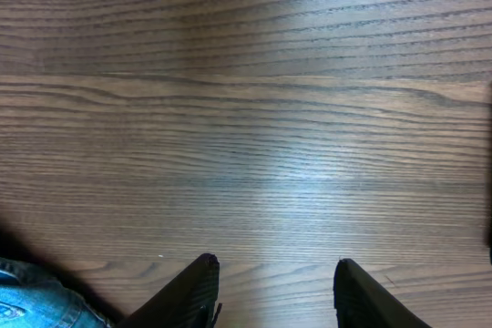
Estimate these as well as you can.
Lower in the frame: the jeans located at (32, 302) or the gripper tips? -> The jeans located at (32, 302)
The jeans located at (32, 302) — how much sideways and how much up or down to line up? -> Left 19.0 cm, down 12.3 cm
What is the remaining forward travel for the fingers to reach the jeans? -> 8.5 cm
